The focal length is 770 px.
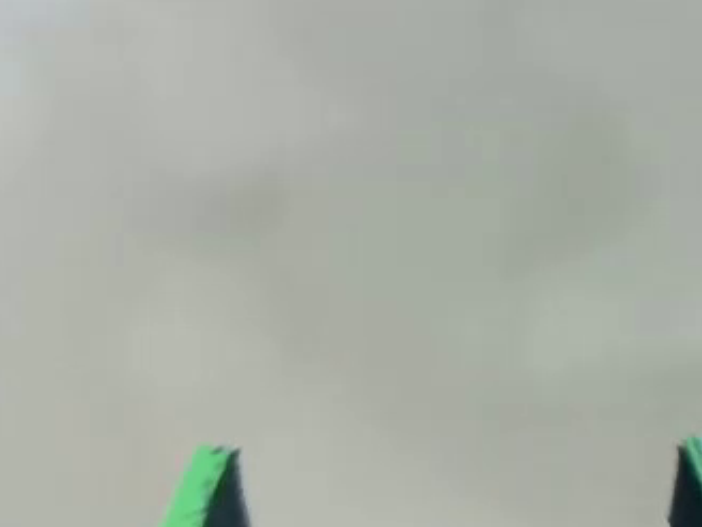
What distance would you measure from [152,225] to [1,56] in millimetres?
143

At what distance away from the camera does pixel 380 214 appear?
18.05 inches

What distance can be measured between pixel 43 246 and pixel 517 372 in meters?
0.288

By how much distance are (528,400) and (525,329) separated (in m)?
0.044

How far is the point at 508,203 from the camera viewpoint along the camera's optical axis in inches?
18.79

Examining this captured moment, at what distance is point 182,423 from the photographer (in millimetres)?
415

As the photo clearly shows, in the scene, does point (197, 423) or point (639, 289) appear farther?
point (639, 289)

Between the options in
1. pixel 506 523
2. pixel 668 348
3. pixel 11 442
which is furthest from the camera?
pixel 668 348

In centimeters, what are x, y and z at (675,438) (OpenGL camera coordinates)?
(21.4, -11.9, -47.7)

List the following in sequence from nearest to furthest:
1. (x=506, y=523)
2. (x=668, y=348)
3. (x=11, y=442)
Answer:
(x=11, y=442) → (x=506, y=523) → (x=668, y=348)

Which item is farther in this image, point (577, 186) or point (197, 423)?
point (577, 186)

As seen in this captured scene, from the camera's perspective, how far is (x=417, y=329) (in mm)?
452

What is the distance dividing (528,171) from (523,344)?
11.1cm

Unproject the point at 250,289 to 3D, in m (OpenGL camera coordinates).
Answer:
(-0.057, -0.014, -0.435)

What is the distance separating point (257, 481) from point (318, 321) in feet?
0.318

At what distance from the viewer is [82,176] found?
1.394ft

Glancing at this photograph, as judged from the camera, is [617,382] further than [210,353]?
Yes

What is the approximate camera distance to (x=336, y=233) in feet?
1.479

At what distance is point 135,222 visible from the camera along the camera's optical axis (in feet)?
1.402

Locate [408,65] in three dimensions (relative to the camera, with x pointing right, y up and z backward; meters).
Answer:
(0.035, 0.125, -0.478)

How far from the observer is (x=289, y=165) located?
0.451m

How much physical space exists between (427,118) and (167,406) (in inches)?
9.14

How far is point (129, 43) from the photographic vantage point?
443 mm
